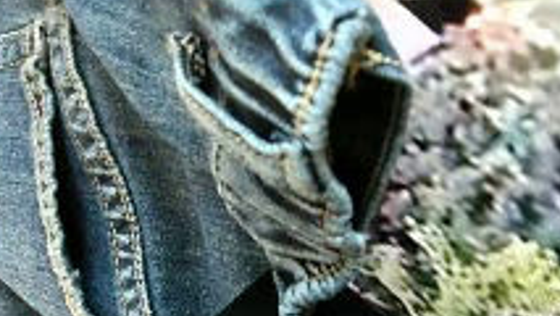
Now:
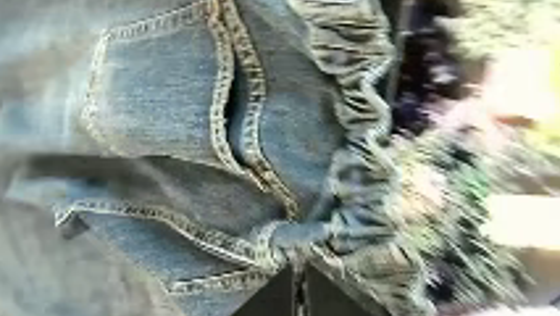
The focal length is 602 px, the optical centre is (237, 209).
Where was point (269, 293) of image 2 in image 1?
on the gripper
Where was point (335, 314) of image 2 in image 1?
on the gripper
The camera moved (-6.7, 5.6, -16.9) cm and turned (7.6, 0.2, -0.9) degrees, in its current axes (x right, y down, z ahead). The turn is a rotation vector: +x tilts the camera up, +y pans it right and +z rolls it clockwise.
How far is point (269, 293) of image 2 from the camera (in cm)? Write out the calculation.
Match in image 1: it moves with the camera, so can't triangulate
Estimated depth ≈ 14.0 cm
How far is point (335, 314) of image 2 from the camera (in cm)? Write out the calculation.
Match in image 1: it moves with the camera, so can't triangulate
Estimated depth ≈ 12.9 cm
